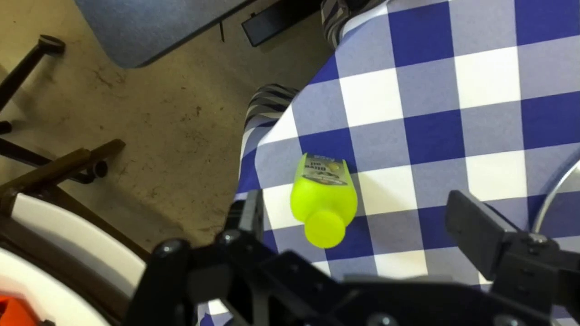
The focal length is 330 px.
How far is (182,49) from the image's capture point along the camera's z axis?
3.416 feet

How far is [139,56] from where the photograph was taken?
0.971ft

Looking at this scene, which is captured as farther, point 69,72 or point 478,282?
point 69,72

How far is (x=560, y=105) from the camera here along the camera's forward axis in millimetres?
253

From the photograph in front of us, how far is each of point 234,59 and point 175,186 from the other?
1.593 feet

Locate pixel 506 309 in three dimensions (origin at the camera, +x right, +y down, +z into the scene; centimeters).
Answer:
(4.9, 3.3, 7.6)

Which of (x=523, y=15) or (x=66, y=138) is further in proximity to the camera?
(x=66, y=138)

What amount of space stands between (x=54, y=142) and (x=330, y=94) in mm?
1247

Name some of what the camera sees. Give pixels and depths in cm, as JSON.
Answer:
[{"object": "bottle", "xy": [323, 195], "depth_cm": 18.7}]

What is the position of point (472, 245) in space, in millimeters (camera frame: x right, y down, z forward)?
(76, 35, 139)

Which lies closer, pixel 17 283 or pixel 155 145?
pixel 17 283

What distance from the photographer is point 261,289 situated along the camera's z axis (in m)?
0.094

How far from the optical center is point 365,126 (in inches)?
10.79

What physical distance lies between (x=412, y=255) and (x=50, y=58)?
4.137ft

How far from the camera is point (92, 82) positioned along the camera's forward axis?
1.100 metres

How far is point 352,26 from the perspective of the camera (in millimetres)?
265

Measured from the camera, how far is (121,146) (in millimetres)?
1146

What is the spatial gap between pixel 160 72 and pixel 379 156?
0.968 meters
